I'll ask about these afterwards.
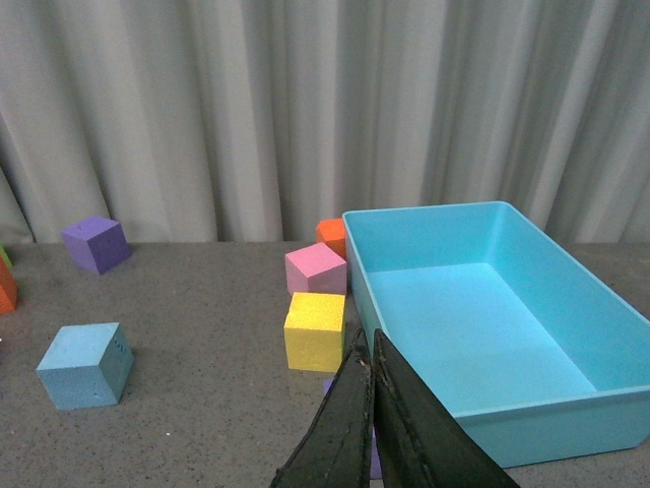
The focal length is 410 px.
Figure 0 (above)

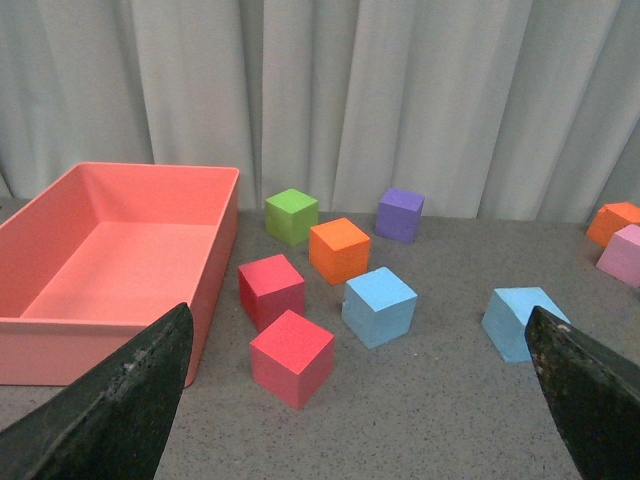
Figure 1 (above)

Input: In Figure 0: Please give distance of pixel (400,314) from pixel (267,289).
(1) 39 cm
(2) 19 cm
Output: (2)
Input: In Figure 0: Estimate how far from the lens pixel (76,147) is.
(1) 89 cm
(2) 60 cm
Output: (2)
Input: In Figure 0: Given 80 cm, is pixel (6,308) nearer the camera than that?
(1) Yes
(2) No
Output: (1)
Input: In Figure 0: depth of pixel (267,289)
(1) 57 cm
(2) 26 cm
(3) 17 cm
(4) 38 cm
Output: (1)
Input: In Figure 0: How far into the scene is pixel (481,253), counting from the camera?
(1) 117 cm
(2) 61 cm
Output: (2)
